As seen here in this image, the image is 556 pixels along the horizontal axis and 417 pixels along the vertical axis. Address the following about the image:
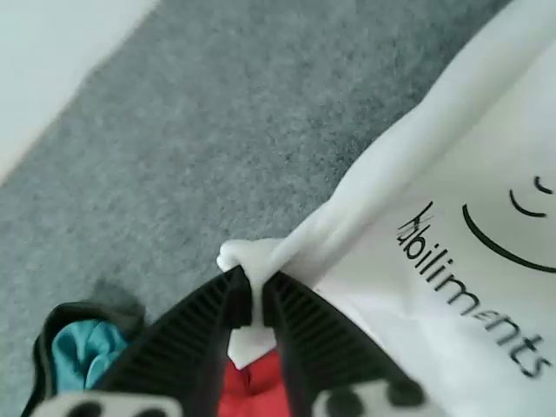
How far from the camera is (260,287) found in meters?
0.128

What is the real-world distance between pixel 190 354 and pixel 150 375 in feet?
0.033

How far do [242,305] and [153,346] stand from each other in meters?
0.034

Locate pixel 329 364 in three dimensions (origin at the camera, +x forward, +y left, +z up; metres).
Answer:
(0.087, -0.013, -0.035)

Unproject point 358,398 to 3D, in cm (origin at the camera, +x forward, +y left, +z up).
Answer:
(7.4, -1.7, -3.6)

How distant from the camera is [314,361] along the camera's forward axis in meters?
0.089

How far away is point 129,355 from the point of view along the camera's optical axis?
0.289ft

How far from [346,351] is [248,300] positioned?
41 millimetres

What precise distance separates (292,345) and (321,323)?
0.010 m

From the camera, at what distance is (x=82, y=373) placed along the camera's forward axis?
27.2 cm

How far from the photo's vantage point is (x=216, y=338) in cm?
9.7

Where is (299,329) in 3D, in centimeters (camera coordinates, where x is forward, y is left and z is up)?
(10.0, -0.8, -3.1)

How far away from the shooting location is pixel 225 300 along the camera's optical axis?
110 millimetres

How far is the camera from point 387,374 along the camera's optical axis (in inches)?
3.22

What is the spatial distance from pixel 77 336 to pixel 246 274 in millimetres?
206

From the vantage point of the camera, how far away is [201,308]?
0.106 metres

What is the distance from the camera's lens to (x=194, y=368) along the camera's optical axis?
8.5cm
